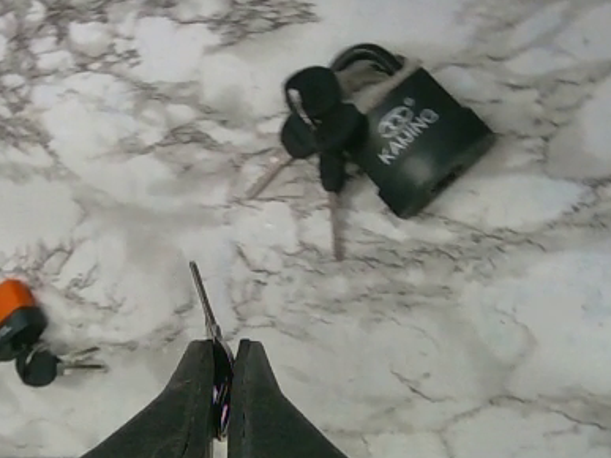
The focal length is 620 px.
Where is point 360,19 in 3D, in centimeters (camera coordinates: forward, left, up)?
(33.7, -2.8, 10.9)

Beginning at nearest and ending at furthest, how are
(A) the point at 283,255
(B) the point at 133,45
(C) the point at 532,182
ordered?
1. (C) the point at 532,182
2. (A) the point at 283,255
3. (B) the point at 133,45

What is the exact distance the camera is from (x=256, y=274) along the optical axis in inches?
13.88

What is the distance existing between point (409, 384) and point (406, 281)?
0.170ft

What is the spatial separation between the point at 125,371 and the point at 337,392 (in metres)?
0.144

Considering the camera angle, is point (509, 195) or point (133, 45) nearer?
point (509, 195)

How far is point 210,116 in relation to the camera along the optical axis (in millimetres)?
371

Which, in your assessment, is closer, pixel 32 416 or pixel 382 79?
pixel 382 79

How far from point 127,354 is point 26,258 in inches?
4.37

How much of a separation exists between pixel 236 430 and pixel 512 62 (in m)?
0.265

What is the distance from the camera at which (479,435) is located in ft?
0.981

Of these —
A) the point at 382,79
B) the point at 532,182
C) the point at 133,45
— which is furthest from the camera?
the point at 133,45

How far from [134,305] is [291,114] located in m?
0.155

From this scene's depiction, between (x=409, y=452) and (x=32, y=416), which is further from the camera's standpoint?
(x=32, y=416)

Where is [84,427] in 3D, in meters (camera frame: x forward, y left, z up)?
(0.396, 0.148, -0.133)

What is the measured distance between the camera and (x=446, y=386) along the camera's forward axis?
30.7cm

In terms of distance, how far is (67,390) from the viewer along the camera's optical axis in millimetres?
405

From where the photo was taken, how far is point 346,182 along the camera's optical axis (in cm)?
33.4

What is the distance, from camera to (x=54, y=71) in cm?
42.5

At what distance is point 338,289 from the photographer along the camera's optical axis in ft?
1.090

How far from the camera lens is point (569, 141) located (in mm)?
293

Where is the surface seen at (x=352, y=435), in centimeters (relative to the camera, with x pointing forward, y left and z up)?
(32.4, -2.5, -10.9)

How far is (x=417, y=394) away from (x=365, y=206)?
100mm
